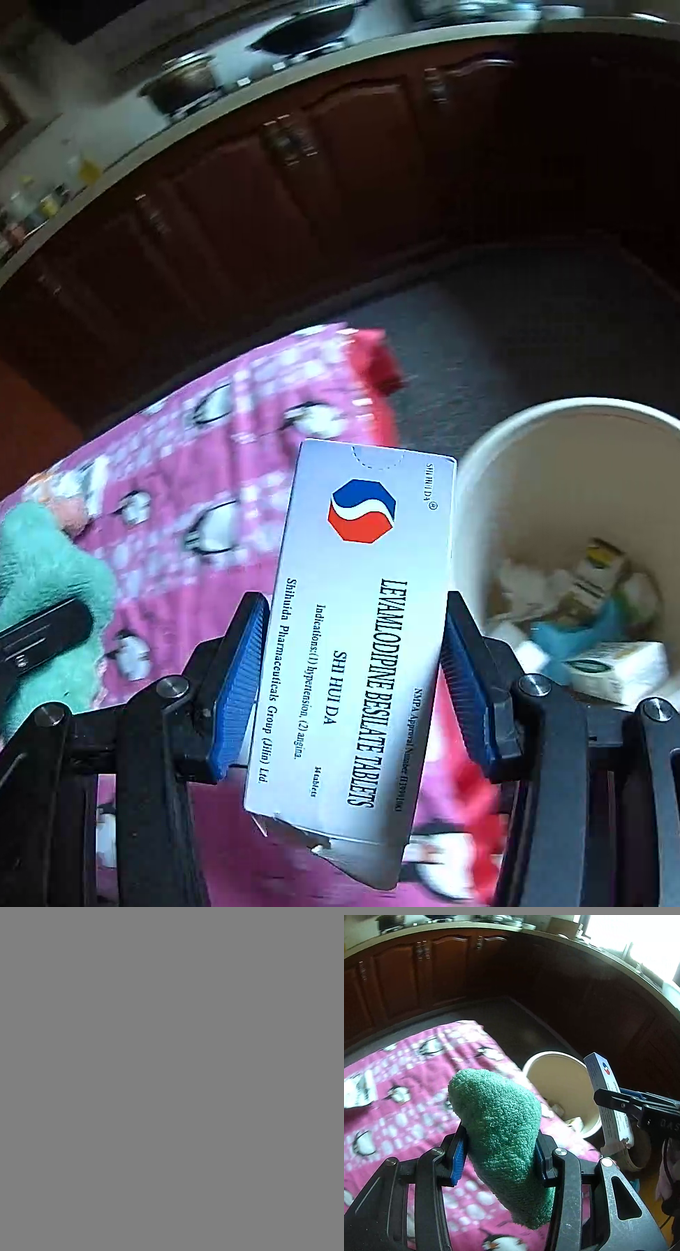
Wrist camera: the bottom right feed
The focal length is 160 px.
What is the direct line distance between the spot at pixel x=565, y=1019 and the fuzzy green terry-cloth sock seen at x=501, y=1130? It comes to 46.9 inches.
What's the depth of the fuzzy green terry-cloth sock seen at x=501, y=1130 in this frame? About 3.5 inches from the camera.
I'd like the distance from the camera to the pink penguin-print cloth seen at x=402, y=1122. Roughly 7.8 inches.
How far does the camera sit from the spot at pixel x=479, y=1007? 51.8 inches.
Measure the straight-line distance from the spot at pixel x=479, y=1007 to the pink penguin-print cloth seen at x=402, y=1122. 53.0 inches or so.
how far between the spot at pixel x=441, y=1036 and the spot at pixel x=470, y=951 41.1 inches or so.
